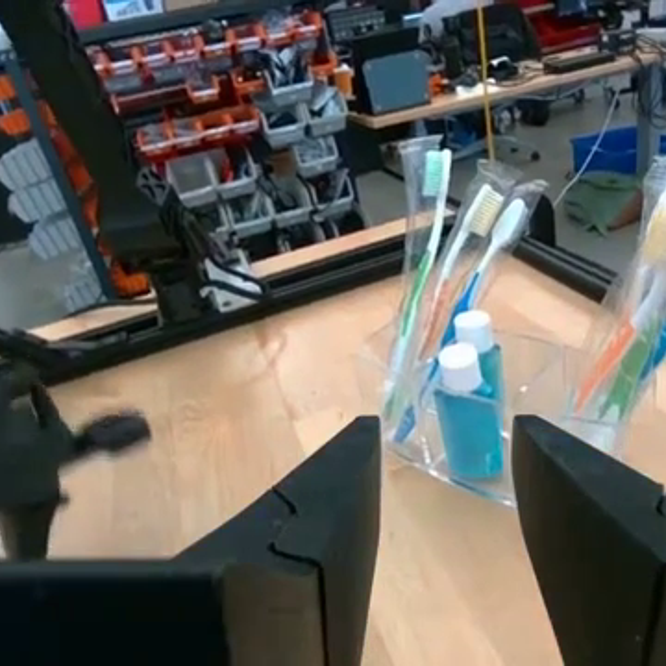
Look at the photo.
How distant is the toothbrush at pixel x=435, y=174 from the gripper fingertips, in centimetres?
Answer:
30.8
